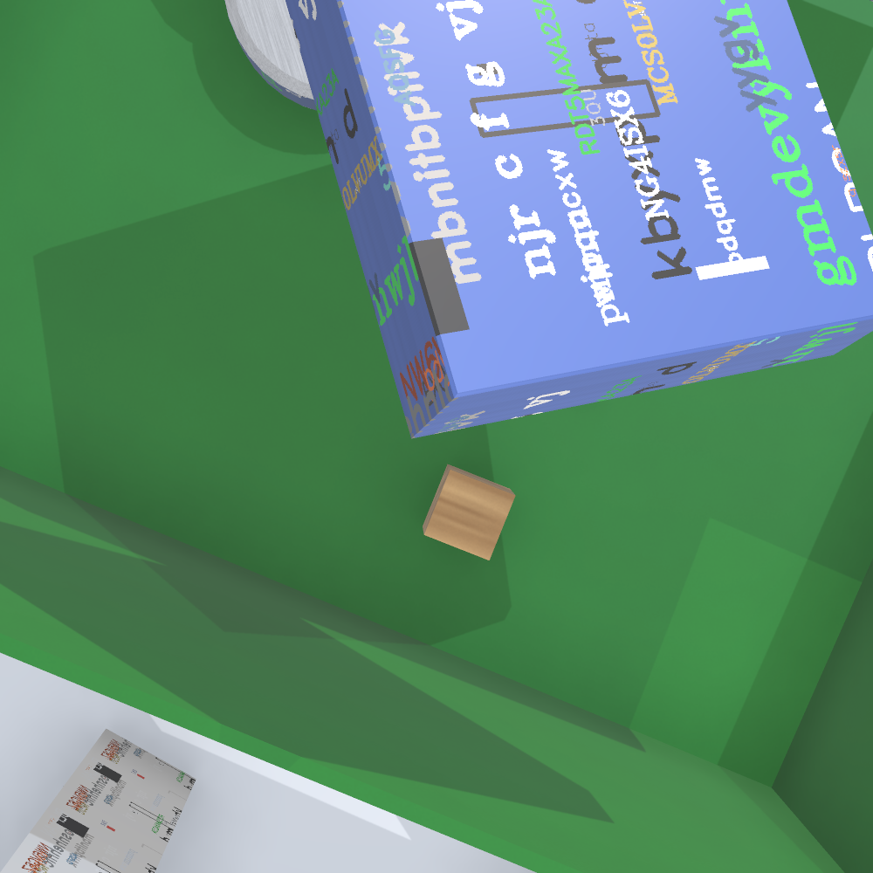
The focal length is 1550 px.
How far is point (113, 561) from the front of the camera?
50.1cm

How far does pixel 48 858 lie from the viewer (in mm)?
457

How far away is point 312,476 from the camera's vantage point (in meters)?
0.59

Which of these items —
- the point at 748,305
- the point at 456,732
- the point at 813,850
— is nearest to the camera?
the point at 748,305

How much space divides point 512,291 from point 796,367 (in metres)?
0.27

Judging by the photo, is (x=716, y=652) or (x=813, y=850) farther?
(x=716, y=652)

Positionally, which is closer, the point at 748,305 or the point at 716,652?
the point at 748,305

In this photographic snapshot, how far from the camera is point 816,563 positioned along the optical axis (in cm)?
59.5

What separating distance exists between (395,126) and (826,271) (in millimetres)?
114

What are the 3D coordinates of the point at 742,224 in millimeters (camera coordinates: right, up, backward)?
(75, 52, -379)

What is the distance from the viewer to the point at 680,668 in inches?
23.46

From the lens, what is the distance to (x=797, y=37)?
402 millimetres

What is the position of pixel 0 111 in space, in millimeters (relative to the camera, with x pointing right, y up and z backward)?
(-162, 121, -576)

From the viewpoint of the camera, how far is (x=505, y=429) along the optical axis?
588 millimetres

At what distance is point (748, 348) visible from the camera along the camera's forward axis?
37.7 centimetres

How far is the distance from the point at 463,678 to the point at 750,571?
12.2 centimetres

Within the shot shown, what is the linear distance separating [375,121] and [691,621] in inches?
11.87

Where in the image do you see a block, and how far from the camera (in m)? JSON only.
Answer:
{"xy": [468, 512], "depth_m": 0.564}
